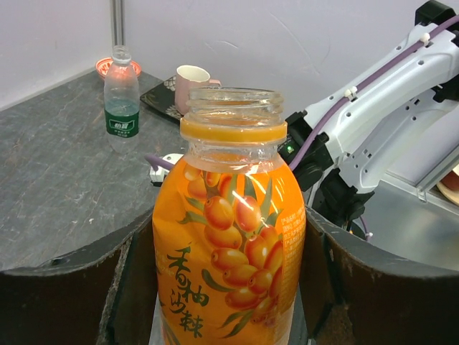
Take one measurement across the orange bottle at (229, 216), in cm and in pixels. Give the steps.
Physical size ≈ 5.9 cm
Edges: (153, 216), (305, 216)
Apparent size = 305 - 153 = 152 px
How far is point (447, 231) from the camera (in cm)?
70.0
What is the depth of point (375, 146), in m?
0.454
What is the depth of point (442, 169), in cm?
73.5
